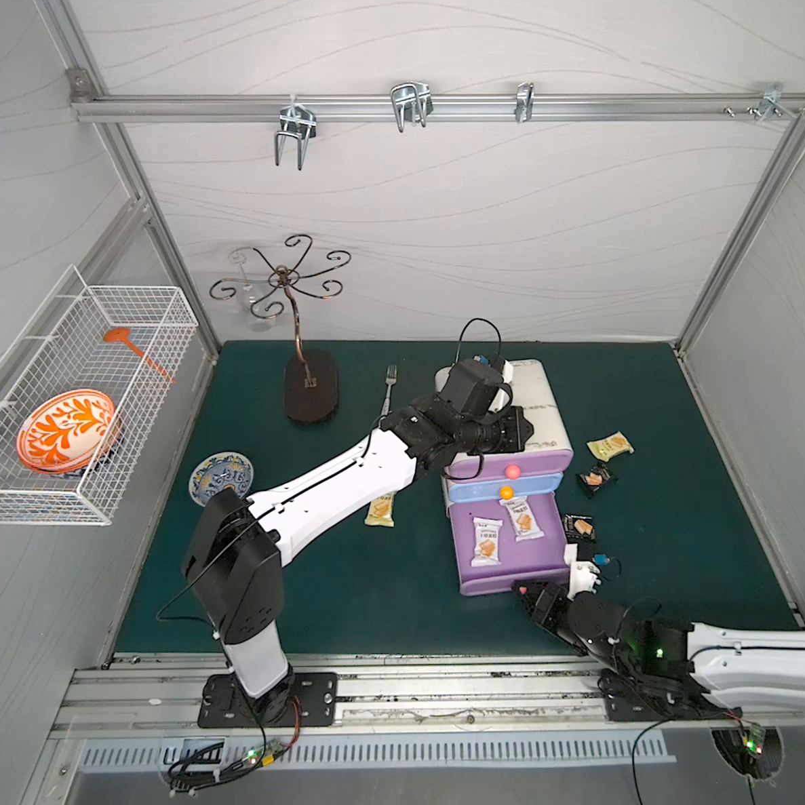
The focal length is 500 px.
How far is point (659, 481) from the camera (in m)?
1.000
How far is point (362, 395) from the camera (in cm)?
111.9
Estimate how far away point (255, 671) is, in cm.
59.1
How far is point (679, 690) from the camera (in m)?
0.619
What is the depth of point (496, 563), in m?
0.876
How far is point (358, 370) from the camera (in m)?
1.160
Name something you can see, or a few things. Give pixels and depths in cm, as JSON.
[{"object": "gold cookie packet two", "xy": [605, 449], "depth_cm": 103.1}, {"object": "black cookie packet one", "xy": [589, 483], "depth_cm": 98.4}, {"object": "black metal mug tree", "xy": [310, 382], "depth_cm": 112.9}]
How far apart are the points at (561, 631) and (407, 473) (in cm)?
37.3
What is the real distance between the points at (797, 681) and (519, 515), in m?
0.465
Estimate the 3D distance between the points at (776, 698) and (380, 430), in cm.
55.3
